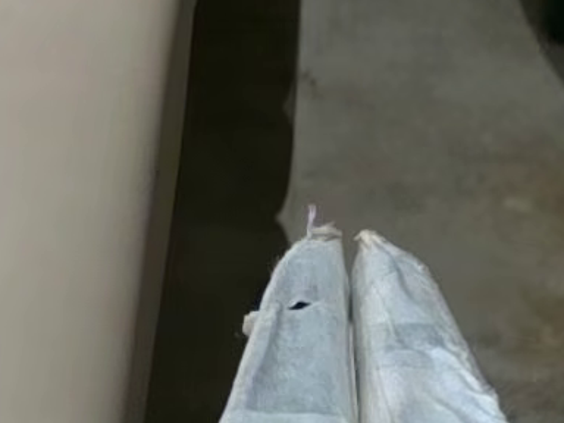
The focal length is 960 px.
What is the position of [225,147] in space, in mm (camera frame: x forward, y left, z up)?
(1018, 62, 64)

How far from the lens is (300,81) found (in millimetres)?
1094

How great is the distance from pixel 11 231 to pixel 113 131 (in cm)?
7.3

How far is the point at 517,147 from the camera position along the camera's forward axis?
106.4cm

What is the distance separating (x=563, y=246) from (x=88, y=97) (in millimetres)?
672

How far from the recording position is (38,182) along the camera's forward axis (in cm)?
39.2

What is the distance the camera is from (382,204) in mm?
992

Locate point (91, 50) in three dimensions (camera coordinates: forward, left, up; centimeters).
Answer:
(45.1, 8.9, 7.4)

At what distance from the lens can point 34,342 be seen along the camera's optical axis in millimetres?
341

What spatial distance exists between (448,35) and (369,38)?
9.8 centimetres

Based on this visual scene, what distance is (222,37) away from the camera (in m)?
1.125

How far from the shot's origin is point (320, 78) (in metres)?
1.098

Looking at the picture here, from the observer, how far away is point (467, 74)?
3.709 feet

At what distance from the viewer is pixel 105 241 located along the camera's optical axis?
380 millimetres

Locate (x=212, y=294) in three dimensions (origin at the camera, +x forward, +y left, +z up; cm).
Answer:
(89.7, 6.8, -8.1)
